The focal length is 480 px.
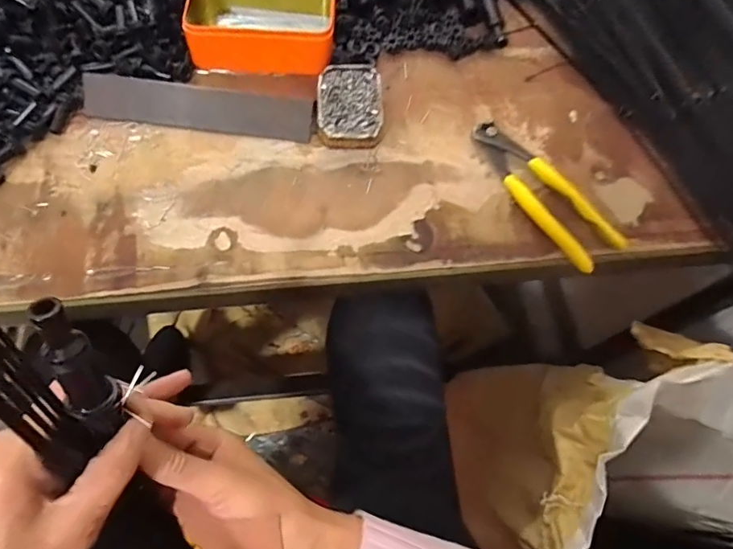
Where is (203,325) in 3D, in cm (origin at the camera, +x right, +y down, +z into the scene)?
(-38.0, 11.7, 107.9)

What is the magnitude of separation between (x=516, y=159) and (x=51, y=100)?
1.449 feet

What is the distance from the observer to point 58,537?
0.211 m

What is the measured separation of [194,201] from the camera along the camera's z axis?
1.382ft

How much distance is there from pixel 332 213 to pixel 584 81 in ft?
0.960

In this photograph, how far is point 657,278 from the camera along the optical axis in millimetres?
784

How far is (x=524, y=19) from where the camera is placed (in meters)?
0.538

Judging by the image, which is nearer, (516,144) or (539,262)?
(539,262)

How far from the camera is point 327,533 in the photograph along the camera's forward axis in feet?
0.929

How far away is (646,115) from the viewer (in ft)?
1.579

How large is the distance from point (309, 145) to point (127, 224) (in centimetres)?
18.3

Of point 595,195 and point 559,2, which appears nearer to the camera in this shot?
point 595,195

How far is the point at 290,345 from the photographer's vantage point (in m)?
1.098

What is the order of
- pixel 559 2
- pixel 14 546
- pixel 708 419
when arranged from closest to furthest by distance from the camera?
pixel 14 546, pixel 708 419, pixel 559 2

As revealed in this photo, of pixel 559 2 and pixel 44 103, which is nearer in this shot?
pixel 44 103

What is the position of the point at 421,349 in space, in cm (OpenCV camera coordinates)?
(4.7, 6.6, 43.3)

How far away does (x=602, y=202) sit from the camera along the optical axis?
1.500 ft

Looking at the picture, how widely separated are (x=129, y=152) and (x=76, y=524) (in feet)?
1.081

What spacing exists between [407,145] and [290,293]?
0.729 meters

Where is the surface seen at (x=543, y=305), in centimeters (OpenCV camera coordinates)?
(37.4, 6.5, 106.8)

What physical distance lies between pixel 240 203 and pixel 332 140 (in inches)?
4.06

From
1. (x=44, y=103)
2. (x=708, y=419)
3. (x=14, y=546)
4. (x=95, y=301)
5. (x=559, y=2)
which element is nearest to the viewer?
(x=14, y=546)

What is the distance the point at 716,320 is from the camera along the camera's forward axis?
27.43 inches
